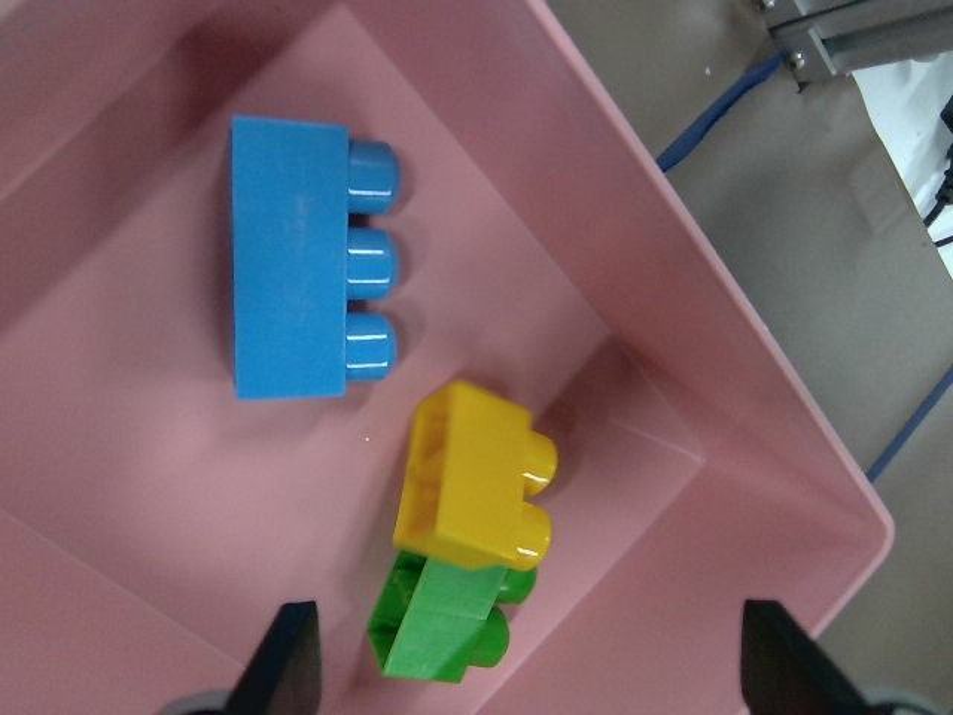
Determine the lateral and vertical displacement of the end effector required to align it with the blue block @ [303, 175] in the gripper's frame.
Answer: 7.2 cm to the left / 11.0 cm up
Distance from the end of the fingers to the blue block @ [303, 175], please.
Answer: 15.4 cm
